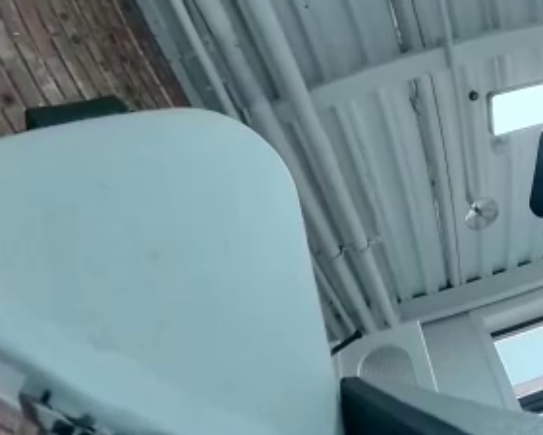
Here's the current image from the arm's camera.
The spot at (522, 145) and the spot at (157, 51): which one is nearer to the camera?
the spot at (157, 51)
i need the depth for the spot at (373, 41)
1.28 m
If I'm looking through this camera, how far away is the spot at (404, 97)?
1.41 m
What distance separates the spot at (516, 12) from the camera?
1.01 m
